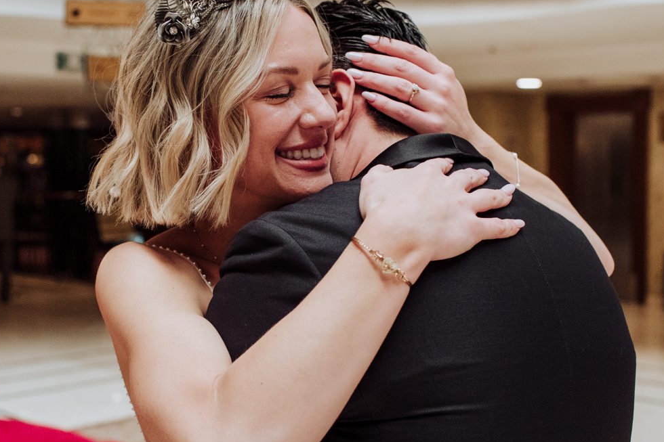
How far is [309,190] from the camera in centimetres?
131

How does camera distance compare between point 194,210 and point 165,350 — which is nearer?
point 165,350

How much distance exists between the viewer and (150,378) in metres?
0.99

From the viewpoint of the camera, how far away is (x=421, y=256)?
925 mm

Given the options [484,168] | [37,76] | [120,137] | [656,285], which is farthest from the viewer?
[656,285]

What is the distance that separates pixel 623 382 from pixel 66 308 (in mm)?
10890

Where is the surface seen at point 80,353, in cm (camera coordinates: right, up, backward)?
(-246, -130, -818)

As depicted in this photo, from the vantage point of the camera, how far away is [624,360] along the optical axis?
3.41 feet

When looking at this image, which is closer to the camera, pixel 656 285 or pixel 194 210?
pixel 194 210

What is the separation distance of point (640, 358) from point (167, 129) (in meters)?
8.31

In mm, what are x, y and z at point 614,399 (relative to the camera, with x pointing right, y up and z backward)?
(328, -208, -1022)

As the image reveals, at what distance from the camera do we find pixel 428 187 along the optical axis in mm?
1002

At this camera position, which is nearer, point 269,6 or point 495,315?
point 495,315

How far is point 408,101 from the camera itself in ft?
4.05

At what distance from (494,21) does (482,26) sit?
23cm

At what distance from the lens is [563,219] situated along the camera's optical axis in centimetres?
108

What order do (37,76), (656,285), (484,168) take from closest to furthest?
(484,168) → (37,76) → (656,285)

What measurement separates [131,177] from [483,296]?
2.10ft

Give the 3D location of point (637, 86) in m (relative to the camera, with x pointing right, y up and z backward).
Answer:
(4.29, 1.88, -12.51)

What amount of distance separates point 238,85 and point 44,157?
22.5m

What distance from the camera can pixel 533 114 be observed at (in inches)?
518

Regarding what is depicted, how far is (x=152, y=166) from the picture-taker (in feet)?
4.32

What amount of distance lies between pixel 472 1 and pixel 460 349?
289 inches
